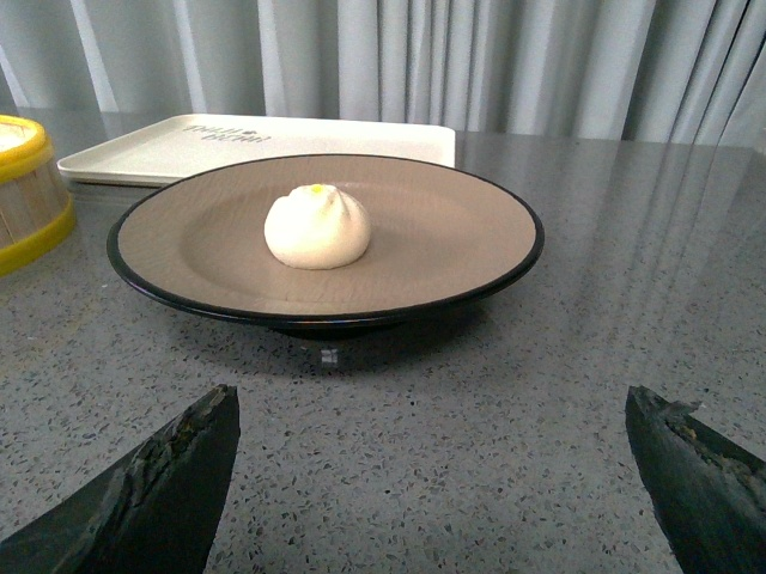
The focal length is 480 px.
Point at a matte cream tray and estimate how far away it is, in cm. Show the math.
Position in the image: (189, 144)
Edges: (67, 157), (454, 131)
Span in pixels = sqrt((454 - 67)^2 + (157 - 131)^2) = 388 px
True span: about 43.2 cm
Depth = focal length * true span / span in pixels = 480 * 43.2 / 388 = 53.4 cm
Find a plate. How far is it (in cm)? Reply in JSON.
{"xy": [456, 238], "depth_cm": 28.2}
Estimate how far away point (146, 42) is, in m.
0.710
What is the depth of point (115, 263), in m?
0.197
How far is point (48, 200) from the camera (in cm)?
32.6
